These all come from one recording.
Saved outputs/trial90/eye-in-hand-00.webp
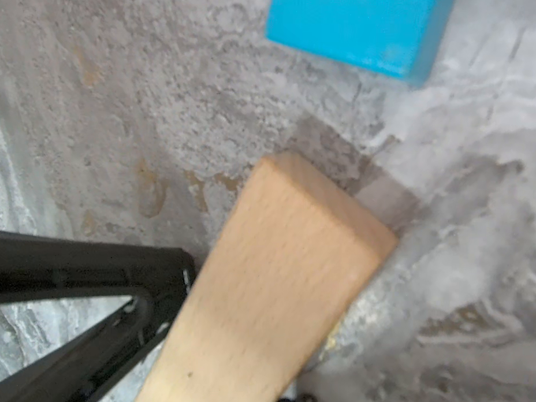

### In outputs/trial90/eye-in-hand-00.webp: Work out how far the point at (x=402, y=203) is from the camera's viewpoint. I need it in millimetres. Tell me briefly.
It's roughly 77 millimeters from the lens.

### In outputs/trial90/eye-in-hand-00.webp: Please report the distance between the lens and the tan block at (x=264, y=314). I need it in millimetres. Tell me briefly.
About 78 millimeters from the camera.

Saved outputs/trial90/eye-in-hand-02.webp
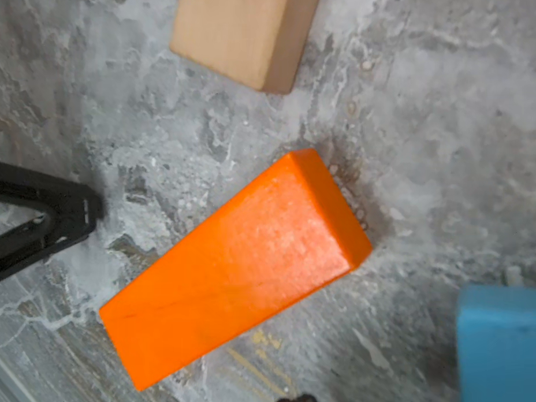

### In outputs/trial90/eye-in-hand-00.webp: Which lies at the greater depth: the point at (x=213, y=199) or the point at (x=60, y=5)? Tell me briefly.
The point at (x=60, y=5).

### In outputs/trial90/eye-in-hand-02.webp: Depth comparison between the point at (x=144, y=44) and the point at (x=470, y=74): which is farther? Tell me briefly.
It would be the point at (x=144, y=44).

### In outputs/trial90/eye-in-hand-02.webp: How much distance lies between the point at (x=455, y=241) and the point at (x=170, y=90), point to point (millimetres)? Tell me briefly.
90 millimeters

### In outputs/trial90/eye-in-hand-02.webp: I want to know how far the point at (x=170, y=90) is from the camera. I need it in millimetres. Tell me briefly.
Close to 121 millimeters.

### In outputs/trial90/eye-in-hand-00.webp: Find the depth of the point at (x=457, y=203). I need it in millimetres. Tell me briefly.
71 millimeters.

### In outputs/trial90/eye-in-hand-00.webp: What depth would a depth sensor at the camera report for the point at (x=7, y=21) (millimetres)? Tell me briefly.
I'd estimate 145 millimeters.

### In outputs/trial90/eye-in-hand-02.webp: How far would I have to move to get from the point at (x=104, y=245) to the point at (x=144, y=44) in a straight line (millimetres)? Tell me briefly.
I get 69 millimeters.

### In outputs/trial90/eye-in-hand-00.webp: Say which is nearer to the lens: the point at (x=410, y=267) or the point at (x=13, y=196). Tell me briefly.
The point at (x=410, y=267) sits closer.

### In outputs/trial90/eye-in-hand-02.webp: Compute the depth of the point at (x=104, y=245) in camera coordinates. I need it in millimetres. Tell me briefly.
It's about 148 millimeters away.

